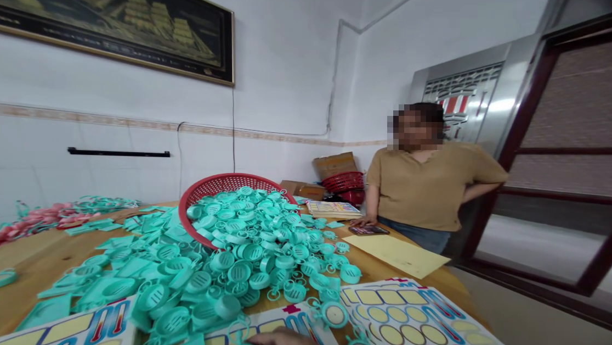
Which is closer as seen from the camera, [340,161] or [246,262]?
[246,262]

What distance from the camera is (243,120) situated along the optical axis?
5.427 feet

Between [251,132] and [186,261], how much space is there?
62.83 inches

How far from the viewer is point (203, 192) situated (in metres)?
0.56

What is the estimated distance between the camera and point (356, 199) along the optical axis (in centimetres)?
198.4

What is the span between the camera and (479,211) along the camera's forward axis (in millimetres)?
1629

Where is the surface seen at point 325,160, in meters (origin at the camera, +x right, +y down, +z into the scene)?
(0.217, -0.172, 2.010)

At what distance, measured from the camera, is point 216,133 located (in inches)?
62.30

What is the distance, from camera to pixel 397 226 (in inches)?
32.83

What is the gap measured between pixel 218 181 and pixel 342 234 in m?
0.57

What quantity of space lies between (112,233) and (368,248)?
36.35 inches

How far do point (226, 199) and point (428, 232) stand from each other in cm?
86.9

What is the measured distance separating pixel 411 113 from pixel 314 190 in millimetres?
1109

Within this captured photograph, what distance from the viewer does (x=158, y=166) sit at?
51.29 inches

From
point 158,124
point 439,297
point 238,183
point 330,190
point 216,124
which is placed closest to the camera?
point 439,297

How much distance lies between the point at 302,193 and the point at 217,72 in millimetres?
1485

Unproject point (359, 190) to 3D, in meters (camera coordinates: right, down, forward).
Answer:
(0.609, 0.288, 2.049)

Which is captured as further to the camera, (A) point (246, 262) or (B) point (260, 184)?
(B) point (260, 184)

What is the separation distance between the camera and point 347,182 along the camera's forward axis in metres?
1.97

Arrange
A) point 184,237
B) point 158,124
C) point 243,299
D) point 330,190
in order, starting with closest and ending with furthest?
1. point 243,299
2. point 184,237
3. point 158,124
4. point 330,190

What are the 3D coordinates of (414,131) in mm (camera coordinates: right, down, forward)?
(461, -231, 832)

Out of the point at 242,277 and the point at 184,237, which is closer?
the point at 242,277

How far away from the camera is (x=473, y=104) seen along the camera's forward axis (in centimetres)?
145.8
